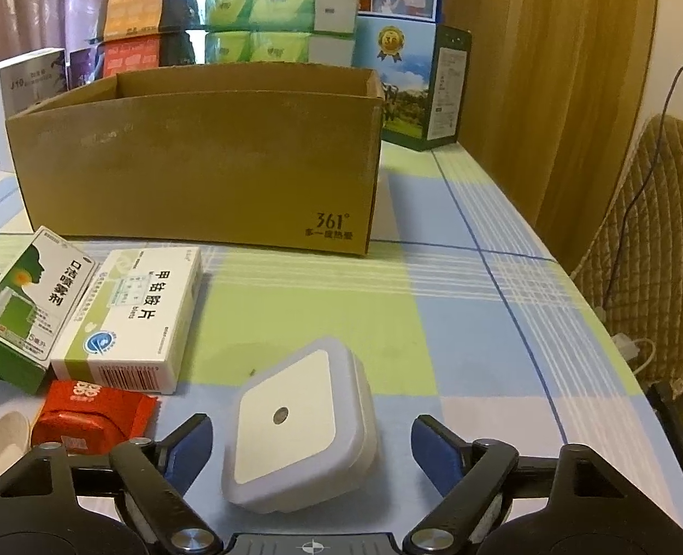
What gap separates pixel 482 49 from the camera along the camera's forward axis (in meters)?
0.644

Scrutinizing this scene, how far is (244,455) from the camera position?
0.128m

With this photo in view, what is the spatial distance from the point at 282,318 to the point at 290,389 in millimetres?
120

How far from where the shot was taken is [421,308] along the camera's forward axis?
282 millimetres

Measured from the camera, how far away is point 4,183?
44.5cm

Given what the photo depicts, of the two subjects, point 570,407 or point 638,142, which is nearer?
point 570,407

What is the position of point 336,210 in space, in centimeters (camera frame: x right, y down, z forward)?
(-0.3, -5.1, 30.7)

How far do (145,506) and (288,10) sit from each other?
1.929 feet

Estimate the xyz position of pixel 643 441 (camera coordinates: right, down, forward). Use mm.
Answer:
(193, 95, 189)

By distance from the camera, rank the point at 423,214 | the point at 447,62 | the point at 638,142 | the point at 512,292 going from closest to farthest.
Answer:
the point at 512,292 < the point at 423,214 < the point at 447,62 < the point at 638,142

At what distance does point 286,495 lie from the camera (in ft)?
0.373

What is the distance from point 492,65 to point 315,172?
583 millimetres

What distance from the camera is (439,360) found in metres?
0.239

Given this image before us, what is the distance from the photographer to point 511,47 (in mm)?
639

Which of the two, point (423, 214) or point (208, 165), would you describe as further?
point (423, 214)

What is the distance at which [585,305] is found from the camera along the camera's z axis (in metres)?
0.308

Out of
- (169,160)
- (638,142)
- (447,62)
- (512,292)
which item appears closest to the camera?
(169,160)

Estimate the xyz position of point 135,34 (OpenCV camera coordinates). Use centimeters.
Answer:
(-30.8, -39.1, 49.6)

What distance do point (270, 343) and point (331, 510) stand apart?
0.111m

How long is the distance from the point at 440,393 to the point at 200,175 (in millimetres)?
227

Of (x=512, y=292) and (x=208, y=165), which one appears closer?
(x=208, y=165)

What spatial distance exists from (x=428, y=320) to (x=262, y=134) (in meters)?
0.172

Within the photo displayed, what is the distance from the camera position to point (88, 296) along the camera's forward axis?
0.727ft
